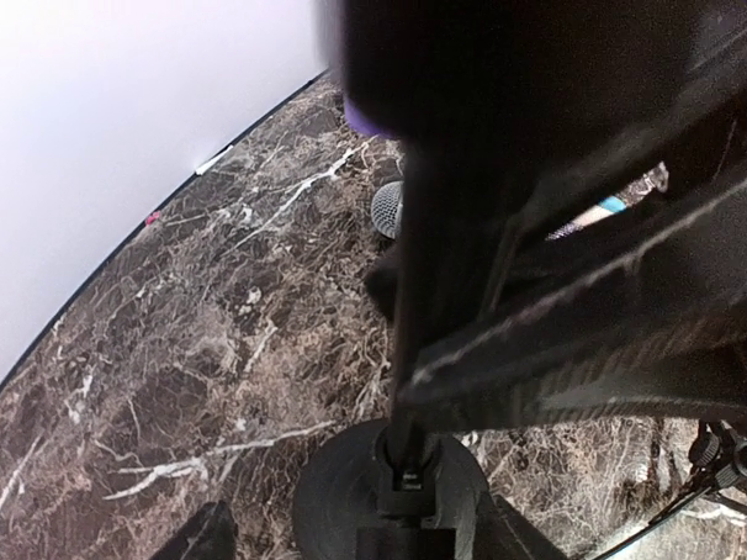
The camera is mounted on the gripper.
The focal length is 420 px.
Question: How far do the arm's fingertips sit from the microphone at column 386, row 202?
Answer: 28 centimeters

